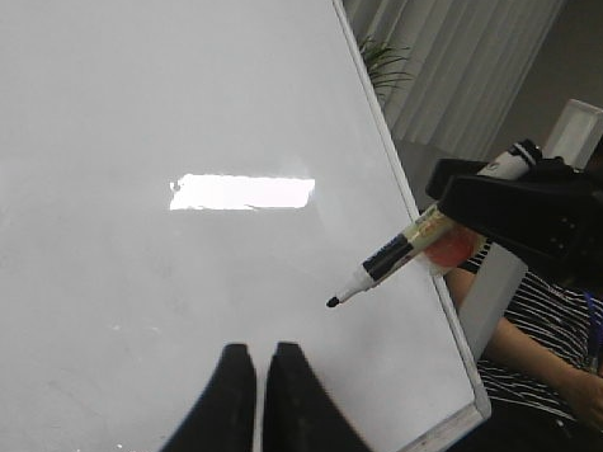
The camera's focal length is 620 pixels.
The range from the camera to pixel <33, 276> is 11 in.
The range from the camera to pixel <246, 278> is 16 in.
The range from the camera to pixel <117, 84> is 14 in.
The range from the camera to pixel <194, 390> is 13 in.
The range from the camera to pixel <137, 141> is 14 in.
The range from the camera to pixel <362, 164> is 23 in.
